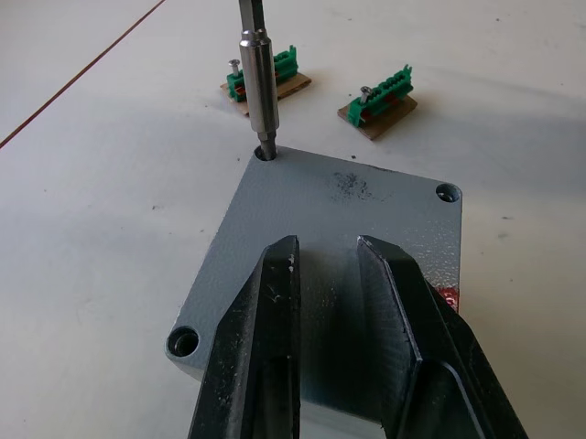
Pixel [165, 296] appears at a camera distance of sixteen centimetres.
Pixel [214, 242] appears at a camera distance of ten centimetres.
Pixel [92, 315] appears at a camera distance of fifteen centimetres.
Pixel [360, 237] appears at a camera distance of ten centimetres.
Pixel [368, 183] appears at a camera distance of twelve centimetres.
Pixel [122, 194] appears at a camera distance of eighteen centimetres.
The 3D distance between pixel [92, 315] and pixel [360, 237] comes to twelve centimetres.
Relative to the camera, pixel [393, 137] sits at a depth of twenty-one centimetres.
